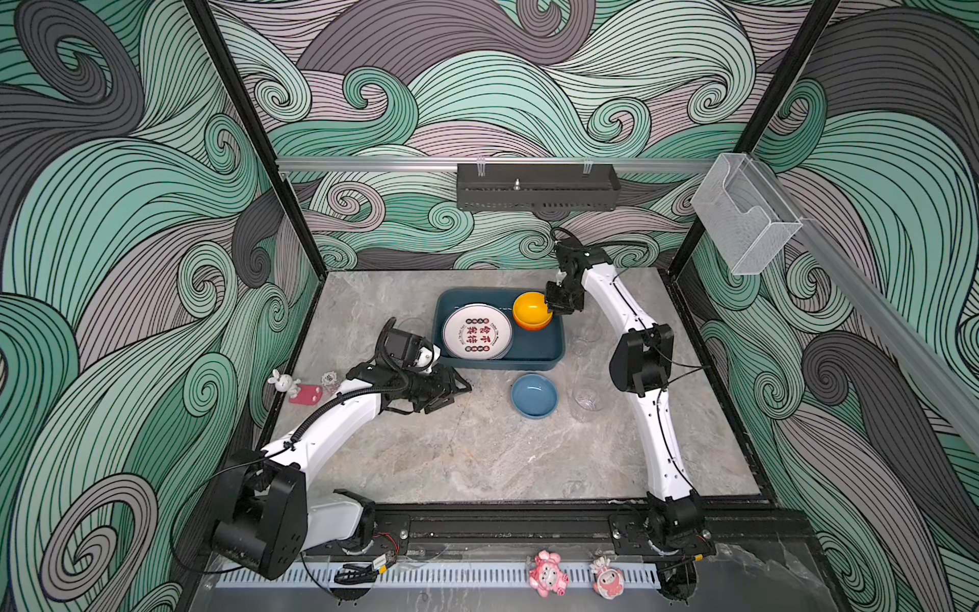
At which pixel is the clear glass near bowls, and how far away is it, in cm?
(589, 399), 93.1 cm
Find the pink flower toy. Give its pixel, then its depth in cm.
(546, 575), 67.4 cm
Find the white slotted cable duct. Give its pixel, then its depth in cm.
(300, 575), 70.7 cm
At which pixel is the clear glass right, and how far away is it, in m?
(584, 333), 1.066 m
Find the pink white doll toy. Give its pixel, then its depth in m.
(608, 581), 0.671 m
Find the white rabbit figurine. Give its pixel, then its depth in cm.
(282, 382), 89.0 cm
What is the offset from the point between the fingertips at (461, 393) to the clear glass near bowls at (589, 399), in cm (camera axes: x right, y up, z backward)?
31.5, -3.9, -10.6
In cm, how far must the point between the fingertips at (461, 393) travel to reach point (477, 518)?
25.7
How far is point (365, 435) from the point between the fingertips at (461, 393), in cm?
26.9
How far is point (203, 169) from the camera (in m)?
0.76
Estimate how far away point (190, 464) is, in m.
0.72
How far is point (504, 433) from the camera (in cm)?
89.1
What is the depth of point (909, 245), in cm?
59.8
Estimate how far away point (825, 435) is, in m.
0.74
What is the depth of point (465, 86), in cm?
85.9
